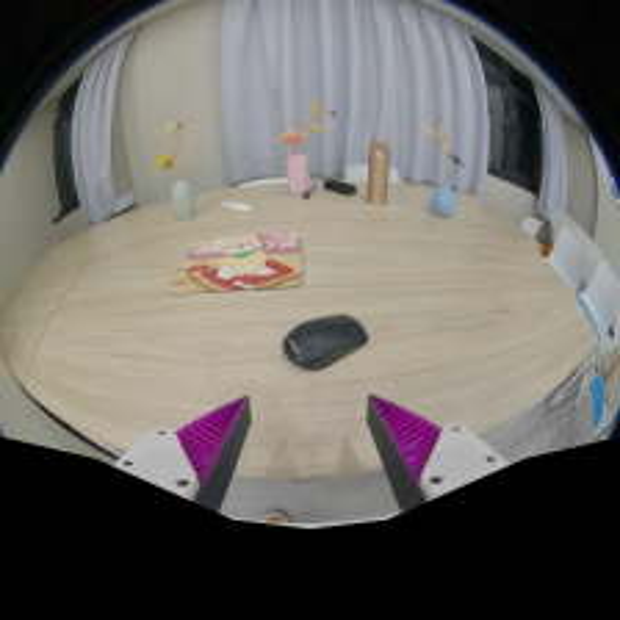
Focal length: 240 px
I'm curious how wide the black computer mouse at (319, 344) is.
I'd estimate 5.0 cm.
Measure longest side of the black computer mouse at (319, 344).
around 9.9 cm
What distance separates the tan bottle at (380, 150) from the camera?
Its depth is about 57.7 cm.
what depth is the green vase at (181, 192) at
I'd estimate 58.6 cm.
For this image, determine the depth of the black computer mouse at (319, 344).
That's 28.3 cm.
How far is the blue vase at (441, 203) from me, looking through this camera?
About 62.0 cm from the camera.
